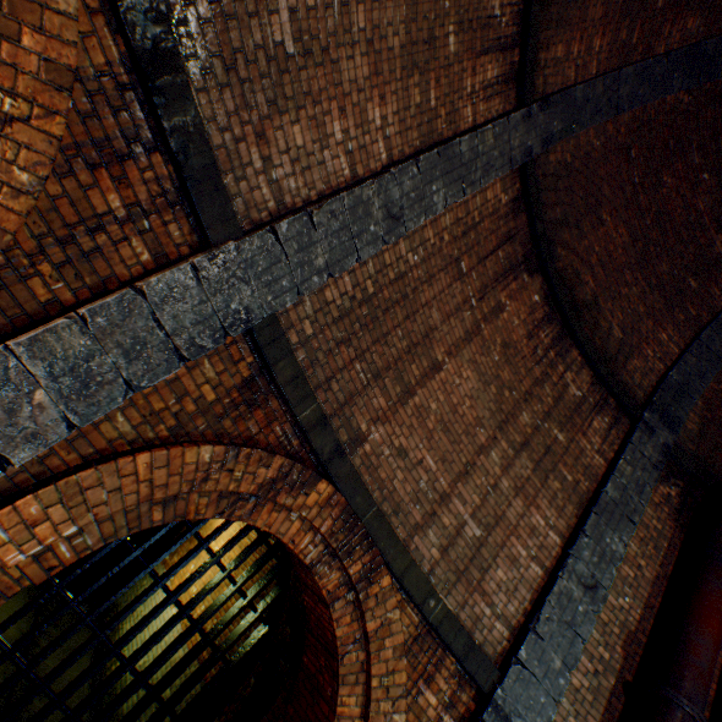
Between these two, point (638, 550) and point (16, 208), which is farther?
point (638, 550)

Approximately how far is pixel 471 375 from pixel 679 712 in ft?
14.0

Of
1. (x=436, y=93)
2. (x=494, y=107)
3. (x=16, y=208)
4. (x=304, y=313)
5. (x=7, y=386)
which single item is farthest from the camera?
(x=494, y=107)

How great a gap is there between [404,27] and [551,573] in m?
6.53

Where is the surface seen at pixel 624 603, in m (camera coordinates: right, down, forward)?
(3.59, 3.31, 5.46)

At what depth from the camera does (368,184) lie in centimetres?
378

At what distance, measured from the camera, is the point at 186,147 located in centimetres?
260

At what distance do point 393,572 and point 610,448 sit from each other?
4.44 metres

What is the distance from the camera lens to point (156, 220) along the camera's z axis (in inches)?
107

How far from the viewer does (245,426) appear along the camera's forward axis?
354cm

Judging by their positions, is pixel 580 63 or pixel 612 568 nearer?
pixel 612 568

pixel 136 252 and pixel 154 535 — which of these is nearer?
pixel 136 252

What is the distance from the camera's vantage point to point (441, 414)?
16.8 feet

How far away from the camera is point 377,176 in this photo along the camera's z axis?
384 cm

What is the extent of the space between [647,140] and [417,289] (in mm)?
6248

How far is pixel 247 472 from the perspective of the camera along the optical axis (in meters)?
3.45

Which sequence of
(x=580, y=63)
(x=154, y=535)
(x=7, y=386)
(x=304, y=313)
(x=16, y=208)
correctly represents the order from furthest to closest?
(x=580, y=63)
(x=154, y=535)
(x=304, y=313)
(x=7, y=386)
(x=16, y=208)

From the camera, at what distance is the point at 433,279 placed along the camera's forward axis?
4986 millimetres

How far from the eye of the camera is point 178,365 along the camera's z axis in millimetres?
2886

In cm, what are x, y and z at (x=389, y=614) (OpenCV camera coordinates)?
(30, 267, 416)

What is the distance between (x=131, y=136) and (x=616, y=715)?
298 inches

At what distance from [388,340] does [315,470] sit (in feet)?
5.49

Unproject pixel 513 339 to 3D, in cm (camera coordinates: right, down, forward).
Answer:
(234, -34, 607)
